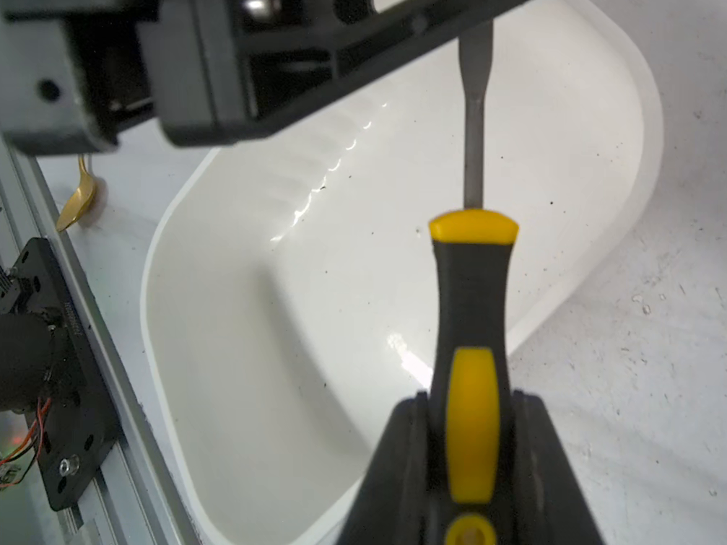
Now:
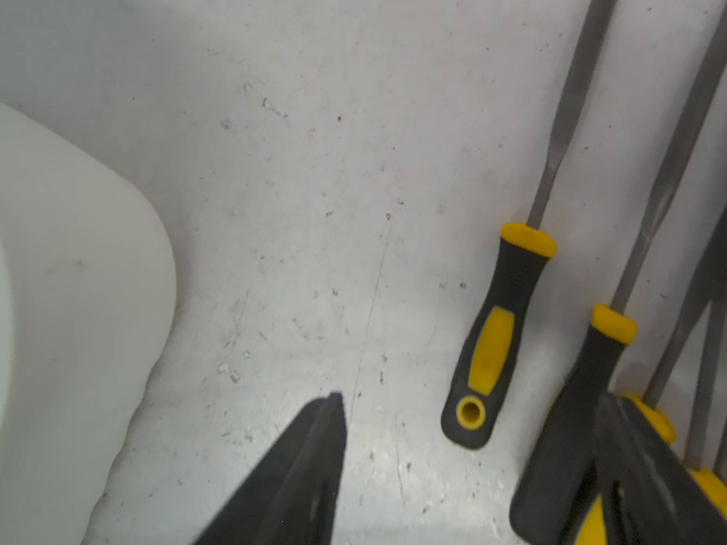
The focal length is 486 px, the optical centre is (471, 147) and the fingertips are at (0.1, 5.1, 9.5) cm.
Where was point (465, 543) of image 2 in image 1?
out of view
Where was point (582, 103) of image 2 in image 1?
out of view
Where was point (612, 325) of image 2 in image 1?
out of view
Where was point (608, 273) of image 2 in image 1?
out of view
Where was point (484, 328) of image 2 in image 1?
out of view
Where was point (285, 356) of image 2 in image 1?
[698, 314]
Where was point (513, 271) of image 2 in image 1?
out of view
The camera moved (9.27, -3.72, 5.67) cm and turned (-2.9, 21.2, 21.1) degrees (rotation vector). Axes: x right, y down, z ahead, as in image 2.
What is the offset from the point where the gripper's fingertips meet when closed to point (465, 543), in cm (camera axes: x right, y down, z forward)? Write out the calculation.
Same point in image 1: out of view, so can't triangulate
Estimated depth ≈ 14.9 cm
Right of the camera ≈ -0.2 cm
Down from the camera ≈ 11.3 cm
Offset = (right, down, depth) - fingertips = (-0.2, 11.3, 14.9) - (0.1, 5.1, 9.5) = (-0.3, 6.2, 5.4) cm
Between the fingers? no
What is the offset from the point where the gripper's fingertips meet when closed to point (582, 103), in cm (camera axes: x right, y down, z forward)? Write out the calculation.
Same point in image 1: out of view, so can't triangulate
Estimated depth ≈ 15.5 cm
Right of the camera = (x - centre x) × depth / focal length = (582 - 471) × 15.5 / 486 = 3.5 cm
Down from the camera = (y - centre y) × depth / focal length = (103 - 147) × 15.5 / 486 = -1.4 cm
Offset = (right, down, depth) - fingertips = (3.5, -1.4, 15.5) - (0.1, 5.1, 9.5) = (3.4, -6.5, 6.0) cm
Between the fingers? no
